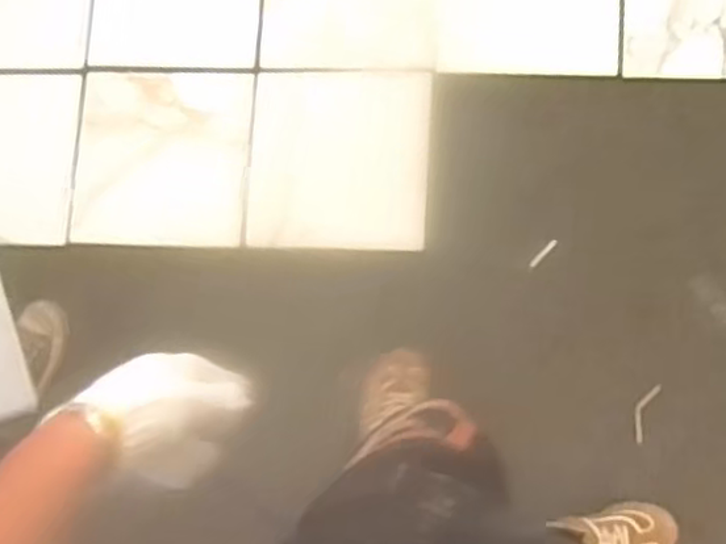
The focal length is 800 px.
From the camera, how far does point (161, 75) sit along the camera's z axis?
56.82 inches

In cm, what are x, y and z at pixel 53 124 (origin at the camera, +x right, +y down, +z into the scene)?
(-50.9, -25.2, 146.7)

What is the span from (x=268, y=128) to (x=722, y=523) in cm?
98.3

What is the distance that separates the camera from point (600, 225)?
1.252 meters

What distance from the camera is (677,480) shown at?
1.235 m

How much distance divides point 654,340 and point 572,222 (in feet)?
0.771

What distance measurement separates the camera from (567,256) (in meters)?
1.267

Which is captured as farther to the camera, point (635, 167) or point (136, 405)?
point (635, 167)

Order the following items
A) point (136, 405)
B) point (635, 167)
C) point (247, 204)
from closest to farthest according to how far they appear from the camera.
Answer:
point (136, 405), point (635, 167), point (247, 204)

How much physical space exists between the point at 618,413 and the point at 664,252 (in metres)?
0.272

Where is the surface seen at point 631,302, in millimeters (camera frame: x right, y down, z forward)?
(438, 51, 1253)

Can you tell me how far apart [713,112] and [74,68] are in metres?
1.065

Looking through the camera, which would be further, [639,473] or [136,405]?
[639,473]

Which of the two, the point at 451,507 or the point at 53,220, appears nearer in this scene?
the point at 451,507

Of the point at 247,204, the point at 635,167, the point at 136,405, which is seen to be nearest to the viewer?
the point at 136,405

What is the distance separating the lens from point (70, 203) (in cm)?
144.9

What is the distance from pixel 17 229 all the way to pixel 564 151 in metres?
0.912

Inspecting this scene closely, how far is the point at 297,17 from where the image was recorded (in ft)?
4.610

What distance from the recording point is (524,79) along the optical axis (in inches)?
50.05

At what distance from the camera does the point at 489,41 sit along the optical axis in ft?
4.395

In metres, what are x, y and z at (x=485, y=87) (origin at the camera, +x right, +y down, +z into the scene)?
(0.203, -0.303, 1.292)

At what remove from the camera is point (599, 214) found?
1249mm

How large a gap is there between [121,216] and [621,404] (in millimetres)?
886
